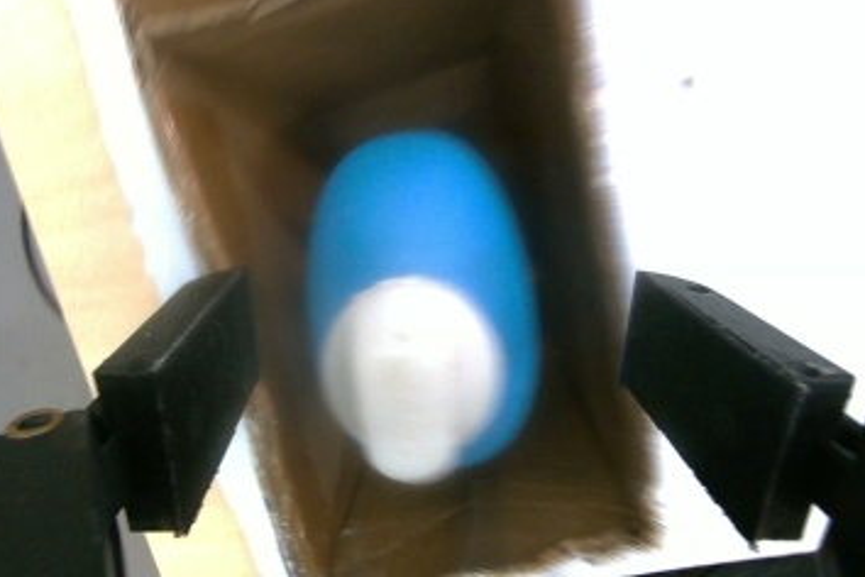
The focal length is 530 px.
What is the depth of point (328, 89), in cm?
23.1
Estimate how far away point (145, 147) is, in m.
0.305
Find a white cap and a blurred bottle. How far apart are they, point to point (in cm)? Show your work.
White cap: at (414, 389), depth ≈ 12.1 cm
Blurred bottle: at (423, 228), depth ≈ 12.4 cm
Difference across the image ≈ 3.7 cm
Depth difference = 12.4 − 12.1 = 0.3 cm
Distance = √(difference across the image² + depth difference²) = √(3.7² + 0.3²) = 3.7 cm
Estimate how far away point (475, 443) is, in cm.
12.7
